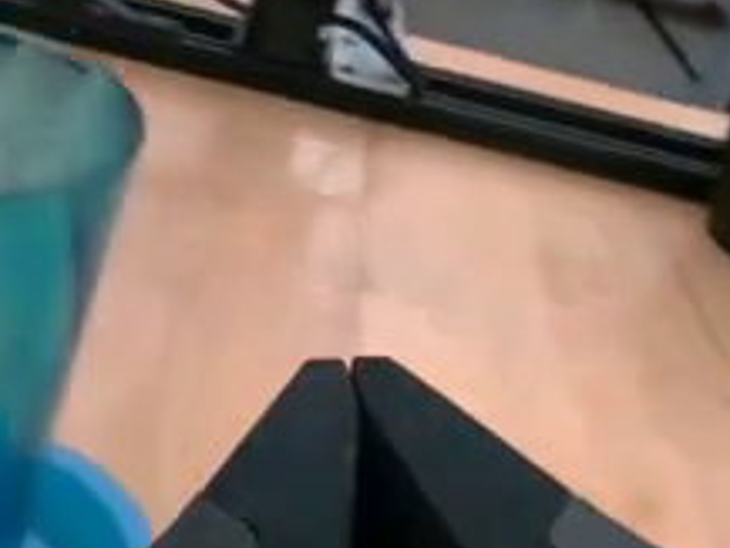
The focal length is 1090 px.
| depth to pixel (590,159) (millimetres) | 722 |
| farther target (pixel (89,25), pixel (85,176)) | pixel (89,25) |
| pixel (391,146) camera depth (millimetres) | 678 |
